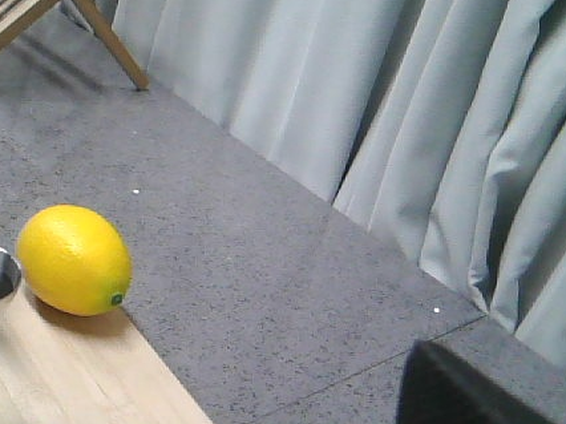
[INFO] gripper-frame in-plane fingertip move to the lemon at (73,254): 7.8 cm left, then 9.5 cm down
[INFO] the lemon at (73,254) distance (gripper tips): 29.4 cm
